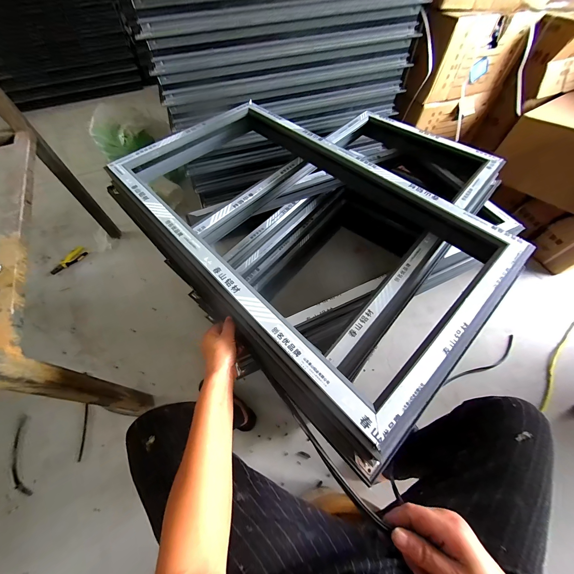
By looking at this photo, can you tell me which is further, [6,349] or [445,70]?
[445,70]

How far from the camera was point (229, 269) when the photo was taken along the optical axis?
464 mm

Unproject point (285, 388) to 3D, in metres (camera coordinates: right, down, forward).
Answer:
(-0.002, 0.172, 0.423)

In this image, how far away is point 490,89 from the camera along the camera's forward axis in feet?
3.56

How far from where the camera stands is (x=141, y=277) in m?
1.21

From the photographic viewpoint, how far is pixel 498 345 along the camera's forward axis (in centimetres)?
100.3

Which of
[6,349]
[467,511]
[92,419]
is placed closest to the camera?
[467,511]

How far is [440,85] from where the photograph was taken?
38.76 inches

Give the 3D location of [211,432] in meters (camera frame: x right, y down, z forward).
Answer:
(-0.105, 0.203, 0.351)

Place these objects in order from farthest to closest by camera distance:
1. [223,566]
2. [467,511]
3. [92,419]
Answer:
[92,419] → [467,511] → [223,566]

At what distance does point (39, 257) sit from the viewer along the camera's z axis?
4.240ft

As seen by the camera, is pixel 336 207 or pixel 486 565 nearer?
pixel 486 565

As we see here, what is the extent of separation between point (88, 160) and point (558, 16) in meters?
2.46

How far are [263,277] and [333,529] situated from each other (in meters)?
0.74

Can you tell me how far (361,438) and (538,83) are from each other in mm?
1582

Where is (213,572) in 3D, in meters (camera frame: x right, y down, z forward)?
(-0.077, 0.302, 0.265)

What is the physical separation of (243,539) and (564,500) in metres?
1.02

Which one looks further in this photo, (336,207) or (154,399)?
(336,207)

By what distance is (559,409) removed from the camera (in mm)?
856

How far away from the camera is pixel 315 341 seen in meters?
0.58

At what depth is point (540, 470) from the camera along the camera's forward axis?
1.346ft

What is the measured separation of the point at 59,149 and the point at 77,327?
151.1 cm
